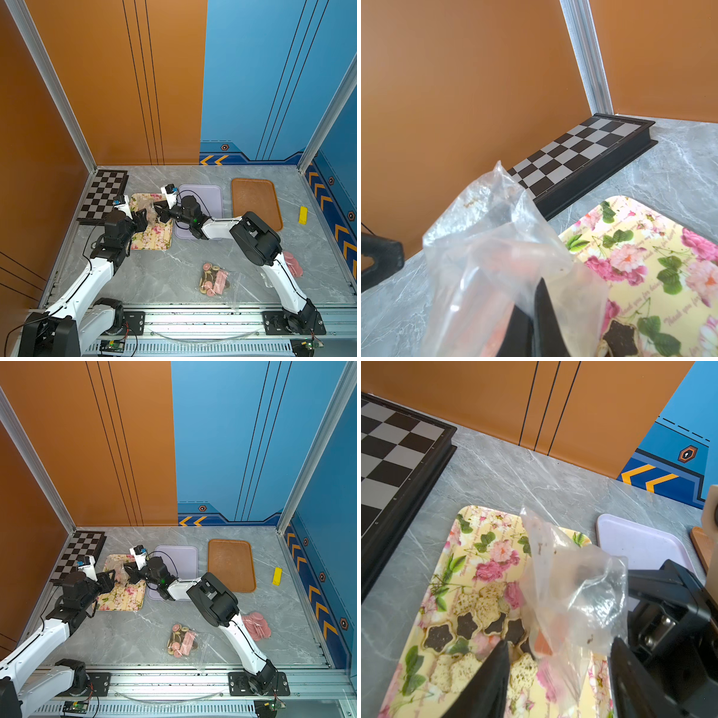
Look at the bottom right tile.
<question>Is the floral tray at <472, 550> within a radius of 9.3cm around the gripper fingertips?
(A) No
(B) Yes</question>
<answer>A</answer>
